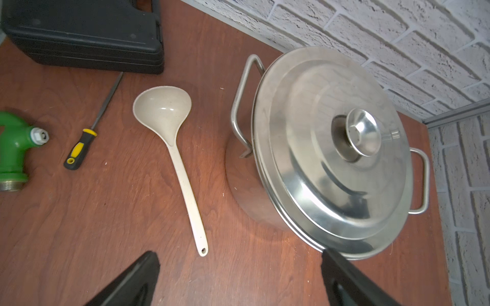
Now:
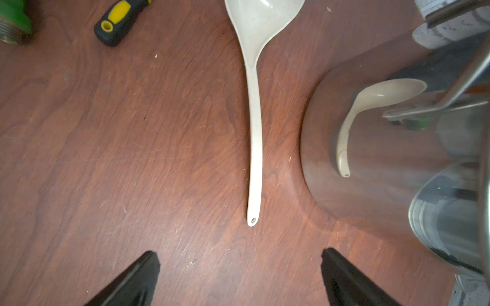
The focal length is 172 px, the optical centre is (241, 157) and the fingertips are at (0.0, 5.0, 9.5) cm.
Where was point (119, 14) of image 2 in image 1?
[77, 151]
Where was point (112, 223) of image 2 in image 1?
[93, 285]
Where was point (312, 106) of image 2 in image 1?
[229, 151]
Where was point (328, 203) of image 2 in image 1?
[269, 220]
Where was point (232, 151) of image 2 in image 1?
[174, 204]
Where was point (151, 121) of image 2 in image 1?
[109, 204]
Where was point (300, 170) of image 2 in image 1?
[234, 200]
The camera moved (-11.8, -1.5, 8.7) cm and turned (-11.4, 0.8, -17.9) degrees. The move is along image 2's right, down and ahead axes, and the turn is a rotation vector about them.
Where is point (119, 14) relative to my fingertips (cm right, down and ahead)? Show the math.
Match in image 1: (77, 151)
Lens distortion: small, but non-square pixels can throw off triangulation
Estimated depth ≈ 14.9 cm
Right of the camera ≈ -10.6 cm
Down from the camera ≈ -11.6 cm
From the fingertips = (right, down, depth) - fingertips = (-10.6, -11.6, 14.9) - (0.0, 5.0, 9.5) = (-10.6, -16.6, 5.4) cm
Is that point where the fingertips would close? no
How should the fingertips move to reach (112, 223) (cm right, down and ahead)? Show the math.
Match in image 1: (93, 285)
Lens distortion: small
Corrected for the turn = (93, 285) rotated by (11.4, -0.8, 17.9) degrees = (78, 194)
Parallax in x = 78 - 112 = -34 px
Pixels from centre = 78 - 241 = -163 px
Depth = (focal length · move right - pixels from centre · move ahead) / parallax = (172 · (-11.8) - (-163) · 8.7) / (-34) = (-2029.6 - (-1418.1)) / (-34) = -611.5 / (-34) = 18.0 cm
Right of the camera ≈ -13.5 cm
Down from the camera ≈ 6.5 cm
From the fingertips = (right, down, depth) - fingertips = (-13.5, 6.5, 18.0) - (0.0, 5.0, 9.5) = (-13.5, 1.5, 8.5) cm
Is that point where the fingertips would close? no
